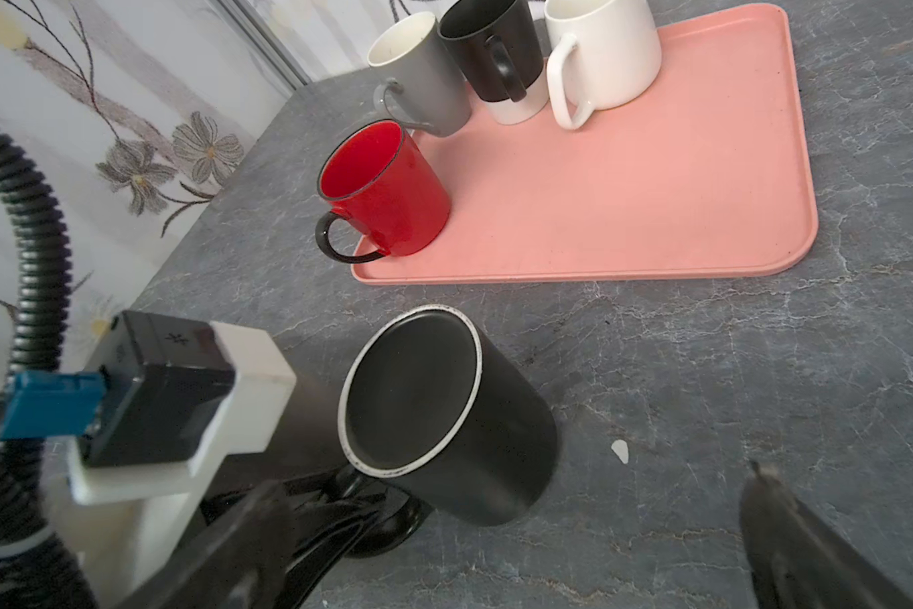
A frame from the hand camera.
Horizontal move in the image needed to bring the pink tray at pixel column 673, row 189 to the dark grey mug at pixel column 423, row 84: left.
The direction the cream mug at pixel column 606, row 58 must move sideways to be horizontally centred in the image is left.
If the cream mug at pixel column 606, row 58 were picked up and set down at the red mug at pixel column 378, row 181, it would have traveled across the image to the left.
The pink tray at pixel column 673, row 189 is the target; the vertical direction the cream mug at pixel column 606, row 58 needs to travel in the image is down.
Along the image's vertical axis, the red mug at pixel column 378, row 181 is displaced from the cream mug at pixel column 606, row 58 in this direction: down.
